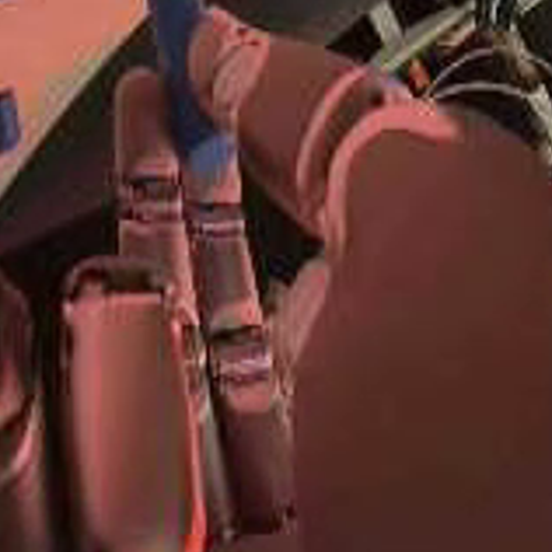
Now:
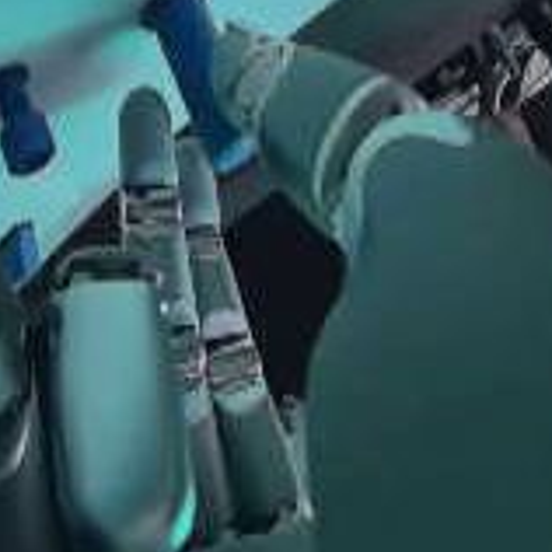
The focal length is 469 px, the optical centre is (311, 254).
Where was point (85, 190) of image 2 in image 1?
[66, 64]
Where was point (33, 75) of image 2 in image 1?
out of view
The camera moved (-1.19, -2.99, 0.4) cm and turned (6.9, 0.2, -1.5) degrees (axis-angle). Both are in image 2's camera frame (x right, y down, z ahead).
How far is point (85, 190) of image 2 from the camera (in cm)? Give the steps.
Match in image 1: (66, 64)
Lens distortion: too large to triangulate
Depth by eye ~ 21.9 cm
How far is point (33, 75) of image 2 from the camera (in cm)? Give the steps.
Match in image 1: out of view, so can't triangulate
Depth by eye ~ 10.9 cm
